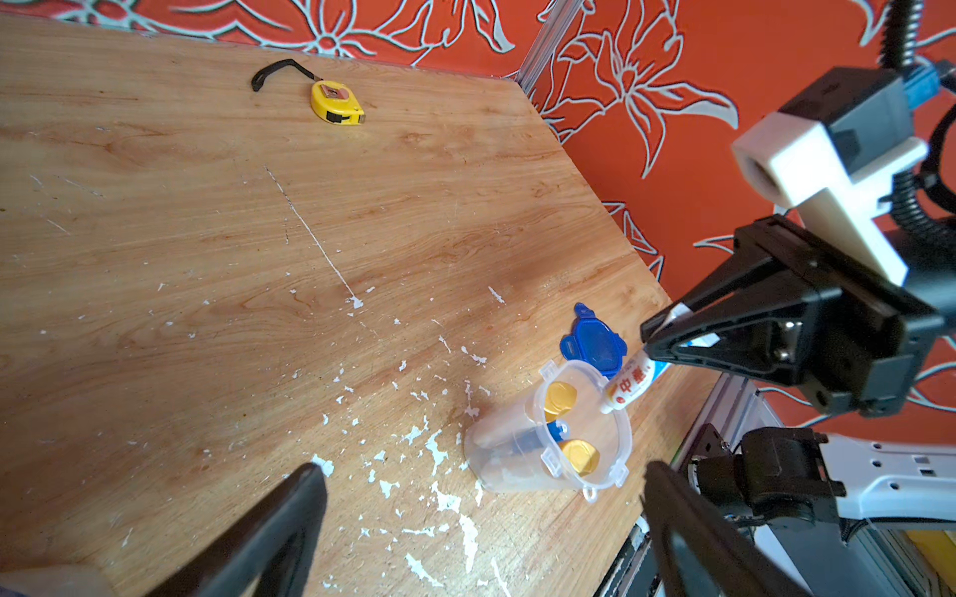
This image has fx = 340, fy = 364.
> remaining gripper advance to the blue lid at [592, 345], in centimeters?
32.6 cm more.
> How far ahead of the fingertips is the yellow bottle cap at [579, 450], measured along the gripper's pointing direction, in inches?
About 4.2 in.
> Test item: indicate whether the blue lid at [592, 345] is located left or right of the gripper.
For the blue lid at [592, 345], it's right.
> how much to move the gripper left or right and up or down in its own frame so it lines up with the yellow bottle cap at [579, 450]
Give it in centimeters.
Move the gripper 7.0 cm right and 12.2 cm down.
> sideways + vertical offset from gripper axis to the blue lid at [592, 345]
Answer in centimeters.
In gripper coordinates, pointing the fingers straight at the blue lid at [592, 345] calls for a shift of 15.4 cm right and 19.1 cm down.
